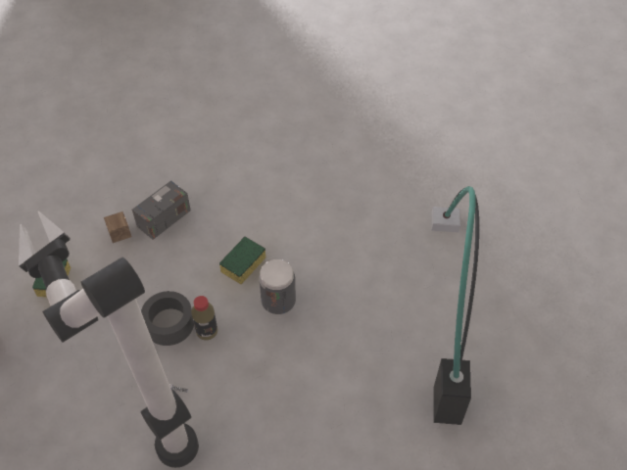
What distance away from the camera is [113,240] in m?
1.87

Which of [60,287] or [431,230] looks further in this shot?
[431,230]

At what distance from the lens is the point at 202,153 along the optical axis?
204.8 cm

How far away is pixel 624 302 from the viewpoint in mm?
1776

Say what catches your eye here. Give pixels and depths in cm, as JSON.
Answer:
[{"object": "sponge", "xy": [242, 259], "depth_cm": 180.1}, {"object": "block", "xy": [118, 226], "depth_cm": 184.6}]

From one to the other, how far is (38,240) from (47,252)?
0.48 metres

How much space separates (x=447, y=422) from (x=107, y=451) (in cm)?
67.9

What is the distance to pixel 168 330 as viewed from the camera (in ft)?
5.51

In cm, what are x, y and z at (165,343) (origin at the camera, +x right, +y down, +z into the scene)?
(-31.8, 23.2, 170.2)

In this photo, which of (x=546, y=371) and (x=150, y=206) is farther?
(x=150, y=206)

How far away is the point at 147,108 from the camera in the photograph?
214.7 cm

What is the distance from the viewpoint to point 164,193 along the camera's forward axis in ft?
6.16

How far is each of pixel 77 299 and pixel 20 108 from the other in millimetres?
1108

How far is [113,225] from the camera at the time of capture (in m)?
1.85

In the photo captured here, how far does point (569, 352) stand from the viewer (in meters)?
1.70

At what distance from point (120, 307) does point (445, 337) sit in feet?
2.67

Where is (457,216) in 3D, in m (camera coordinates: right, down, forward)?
(0.341, -0.043, 1.885)

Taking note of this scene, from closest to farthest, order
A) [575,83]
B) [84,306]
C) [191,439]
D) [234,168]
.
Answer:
1. [84,306]
2. [191,439]
3. [234,168]
4. [575,83]
